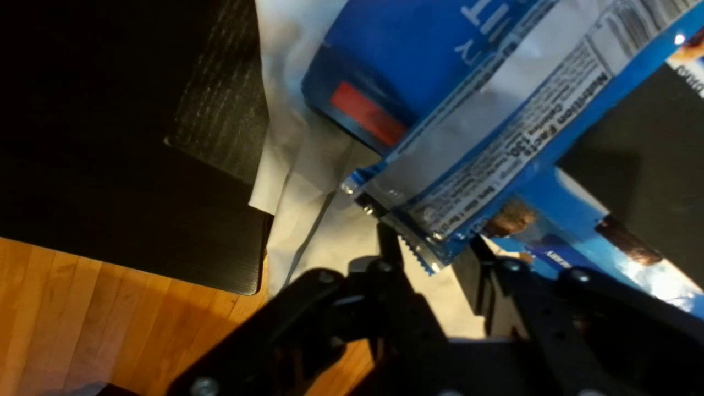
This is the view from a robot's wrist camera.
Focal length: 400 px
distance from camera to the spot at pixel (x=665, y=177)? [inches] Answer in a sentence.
The z-distance from the camera to the spot at pixel (x=665, y=177) is 6 in.
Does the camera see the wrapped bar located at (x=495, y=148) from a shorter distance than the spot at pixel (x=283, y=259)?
Yes
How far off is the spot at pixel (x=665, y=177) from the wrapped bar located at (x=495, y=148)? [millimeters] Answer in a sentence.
The 3D distance between the wrapped bar located at (x=495, y=148) and the spot at pixel (x=665, y=177) comes to 72 mm.
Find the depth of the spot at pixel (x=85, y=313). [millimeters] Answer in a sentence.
In this image, the depth of the spot at pixel (x=85, y=313) is roughly 1163 mm.
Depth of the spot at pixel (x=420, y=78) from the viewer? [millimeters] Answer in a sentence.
The estimated depth of the spot at pixel (x=420, y=78) from the camera is 135 mm.
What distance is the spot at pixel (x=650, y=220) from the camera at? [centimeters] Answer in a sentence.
The spot at pixel (x=650, y=220) has a depth from the camera of 15 cm.
